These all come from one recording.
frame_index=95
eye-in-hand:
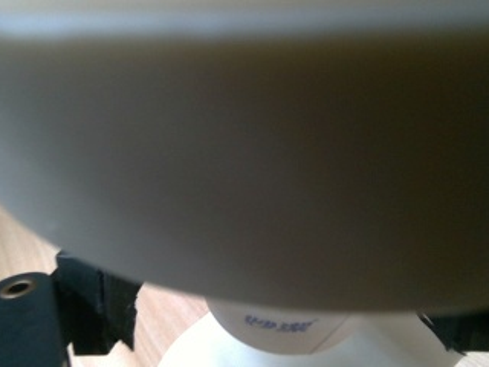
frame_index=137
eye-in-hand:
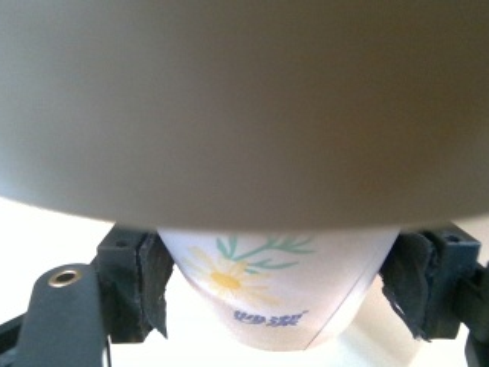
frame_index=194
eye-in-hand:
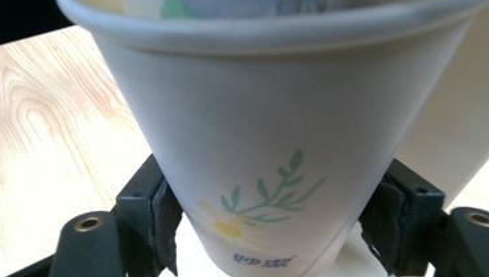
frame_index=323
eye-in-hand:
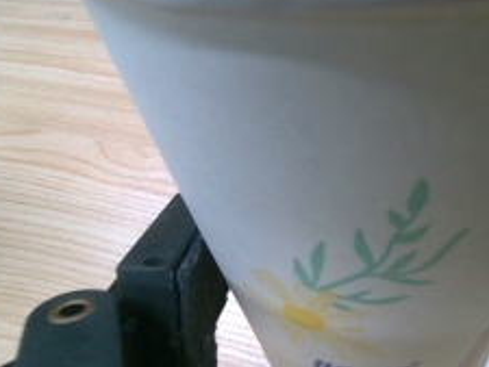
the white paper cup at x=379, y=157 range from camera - 1.6 inches
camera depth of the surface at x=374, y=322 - 2.4 inches
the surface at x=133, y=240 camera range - 8.4 inches
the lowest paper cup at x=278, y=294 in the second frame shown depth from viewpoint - 2.6 inches
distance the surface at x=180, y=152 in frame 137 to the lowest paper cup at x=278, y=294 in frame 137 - 1.5 inches
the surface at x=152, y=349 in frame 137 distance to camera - 7.1 inches
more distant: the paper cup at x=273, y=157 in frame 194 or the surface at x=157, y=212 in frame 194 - the surface at x=157, y=212 in frame 194
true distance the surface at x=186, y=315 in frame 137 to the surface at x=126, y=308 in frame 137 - 5.2 inches
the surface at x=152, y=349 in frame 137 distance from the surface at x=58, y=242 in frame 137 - 4.4 inches
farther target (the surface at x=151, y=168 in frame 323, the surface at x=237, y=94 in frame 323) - the surface at x=151, y=168 in frame 323
